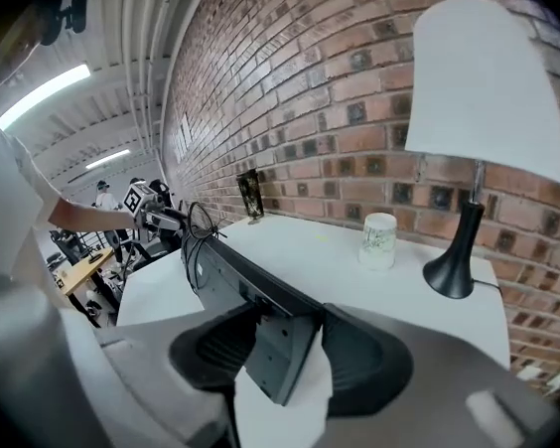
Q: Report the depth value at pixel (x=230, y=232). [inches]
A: 21.8 in
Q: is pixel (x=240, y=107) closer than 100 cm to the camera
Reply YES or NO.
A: YES
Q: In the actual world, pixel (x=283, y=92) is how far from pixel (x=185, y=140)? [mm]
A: 1483 mm
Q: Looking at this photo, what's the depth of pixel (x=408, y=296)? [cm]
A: 16.8 cm
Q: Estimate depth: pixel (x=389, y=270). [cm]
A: 22.6 cm
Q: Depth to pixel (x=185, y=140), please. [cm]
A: 134.0 cm
